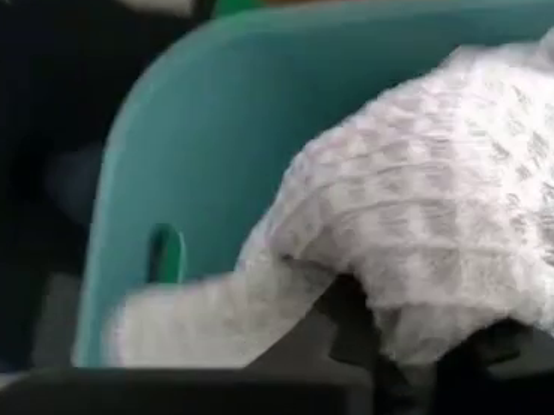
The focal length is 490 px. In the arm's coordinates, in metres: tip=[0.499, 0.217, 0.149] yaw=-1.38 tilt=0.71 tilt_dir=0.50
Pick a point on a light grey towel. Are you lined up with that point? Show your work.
Light grey towel: at (538, 211)
Where the gripper would land if lowered straight down: (396, 266)
Offset right in the image ≈ 0.030 m
Offset up in the image ≈ 0.006 m
Image right, in the arm's axes = (cos(yaw), sin(yaw)) = (cos(-1.38), sin(-1.38)) = (0.190, -0.982)
Image up, in the arm's axes = (-sin(yaw), cos(yaw)) = (0.982, 0.190)
Move = offset right × image right + offset up × image up = 0.030 × (0.190, -0.982) + 0.006 × (0.982, 0.190) = (0.012, -0.028) m
Goal = tip + move = (0.499, 0.217) + (0.012, -0.028) = (0.511, 0.189) m
Distance to move = √(0.012² + (-0.028)²) = 0.030 m
Lined up (within 0.02 m)? 0.030 ≥ 0.02, so no
